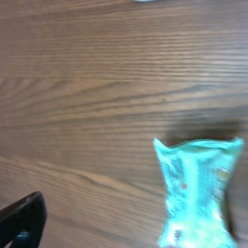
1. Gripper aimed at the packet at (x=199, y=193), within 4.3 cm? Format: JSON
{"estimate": false}
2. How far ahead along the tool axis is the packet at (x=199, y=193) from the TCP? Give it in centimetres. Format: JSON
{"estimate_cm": 9.4}
